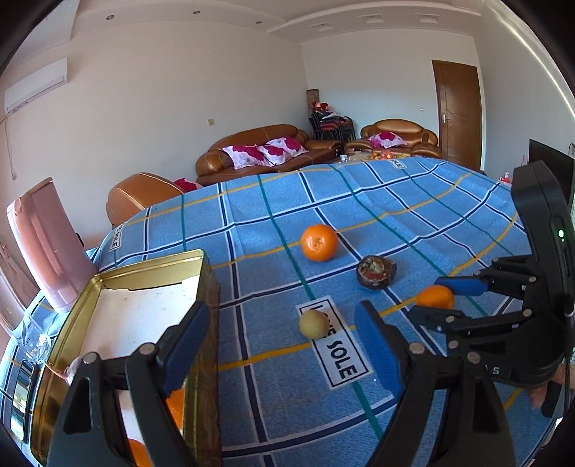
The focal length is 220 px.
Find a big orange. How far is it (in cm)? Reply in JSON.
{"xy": [318, 240], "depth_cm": 25.5}
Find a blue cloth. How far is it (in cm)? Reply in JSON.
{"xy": [438, 218], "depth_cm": 30.2}
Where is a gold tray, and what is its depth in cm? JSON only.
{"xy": [170, 269], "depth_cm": 25.0}
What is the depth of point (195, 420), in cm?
9.3
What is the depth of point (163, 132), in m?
2.02
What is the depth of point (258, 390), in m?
0.14
